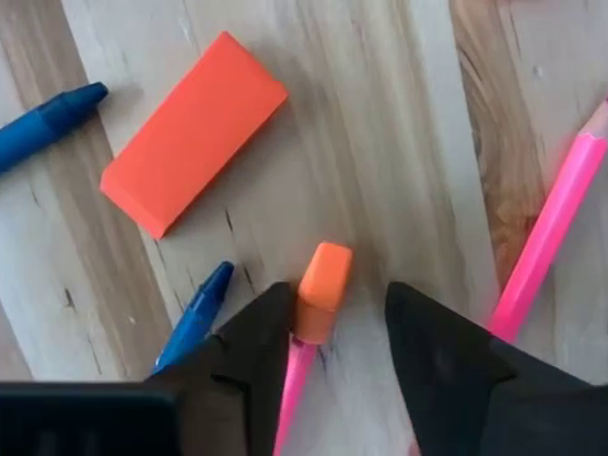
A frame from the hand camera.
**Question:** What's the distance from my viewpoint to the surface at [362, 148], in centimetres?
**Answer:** 9.6 centimetres.

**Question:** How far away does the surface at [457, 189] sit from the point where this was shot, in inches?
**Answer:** 3.8 inches.

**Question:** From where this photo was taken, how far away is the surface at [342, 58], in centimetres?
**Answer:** 9.2 centimetres.

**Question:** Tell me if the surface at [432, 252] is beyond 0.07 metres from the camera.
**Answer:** Yes.

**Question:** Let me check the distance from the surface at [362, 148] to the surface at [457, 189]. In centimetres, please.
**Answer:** 2.5 centimetres.

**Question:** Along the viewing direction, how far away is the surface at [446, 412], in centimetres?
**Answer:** 7.3 centimetres.

